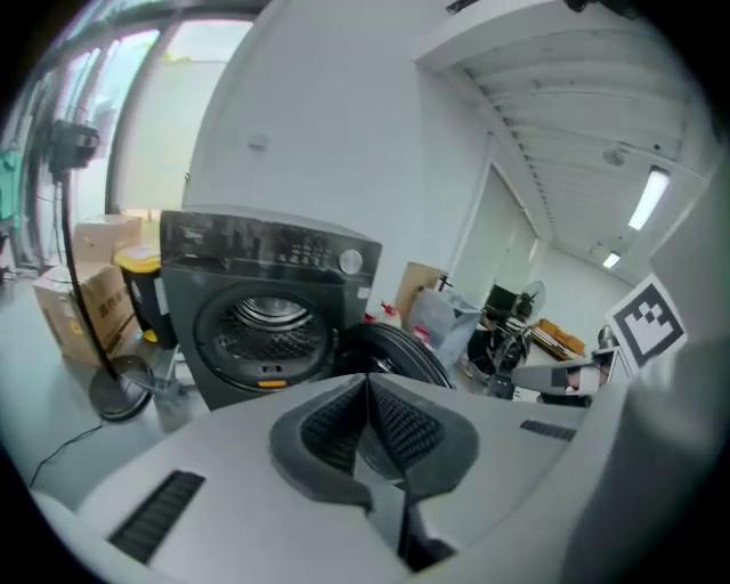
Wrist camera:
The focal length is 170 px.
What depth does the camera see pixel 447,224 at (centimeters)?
155.6 cm

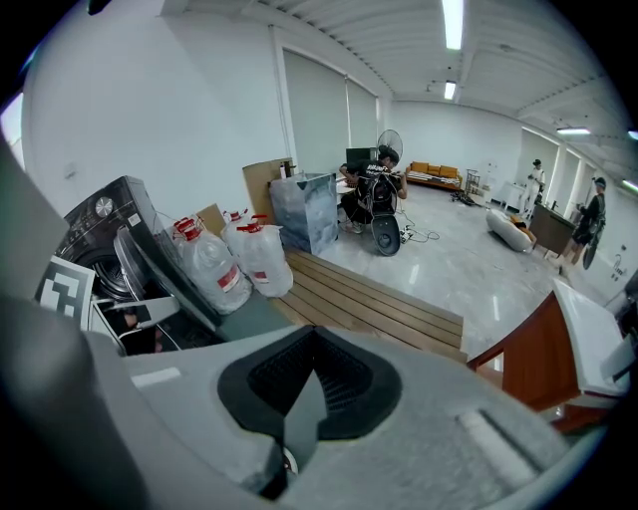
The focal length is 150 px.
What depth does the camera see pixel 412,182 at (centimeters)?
411.1 cm

